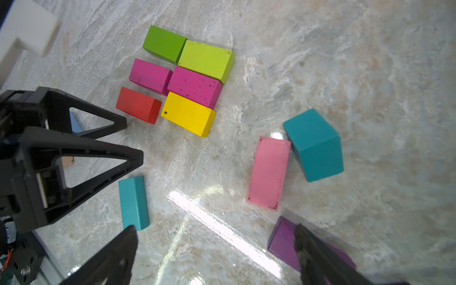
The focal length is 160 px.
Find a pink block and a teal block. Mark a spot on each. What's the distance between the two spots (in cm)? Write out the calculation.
Pink block: at (273, 149), depth ≈ 14.7 cm
Teal block: at (314, 137), depth ≈ 12.9 cm
Offset across the image ≈ 2.9 cm
Depth offset = 14.7 − 12.9 = 1.8 cm
Straight-line distance = √(offset across the image² + depth offset²) = √(2.9² + 1.8²) = 3.4 cm
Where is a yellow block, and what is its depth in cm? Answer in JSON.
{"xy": [182, 111], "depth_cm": 18.3}
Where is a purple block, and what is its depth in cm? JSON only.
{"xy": [281, 244], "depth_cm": 14.0}
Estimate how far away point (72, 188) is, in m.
0.130
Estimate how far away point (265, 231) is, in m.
0.158
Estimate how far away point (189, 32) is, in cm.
20.6
